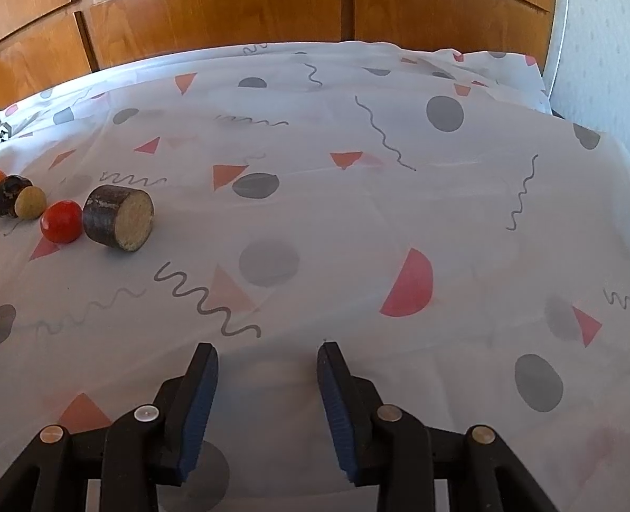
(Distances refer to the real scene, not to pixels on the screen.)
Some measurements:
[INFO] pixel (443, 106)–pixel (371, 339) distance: 198 millimetres
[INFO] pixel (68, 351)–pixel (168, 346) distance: 54 millimetres
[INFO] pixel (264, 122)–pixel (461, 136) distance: 165 millimetres
